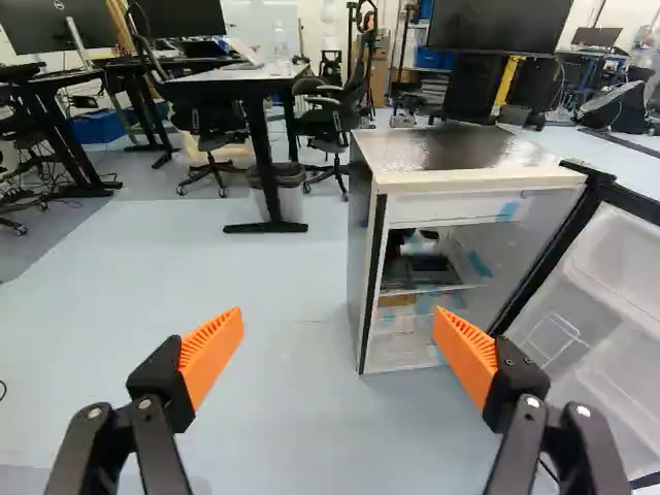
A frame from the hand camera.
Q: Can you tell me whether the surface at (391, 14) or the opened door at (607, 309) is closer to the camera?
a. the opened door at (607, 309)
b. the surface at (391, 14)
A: a
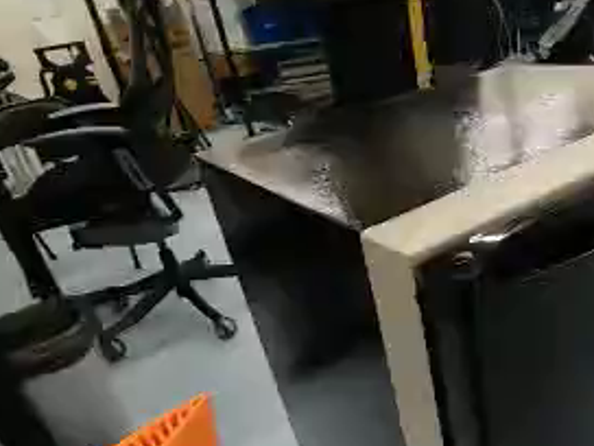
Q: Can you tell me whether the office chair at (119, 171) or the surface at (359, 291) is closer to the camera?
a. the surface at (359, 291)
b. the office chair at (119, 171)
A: a
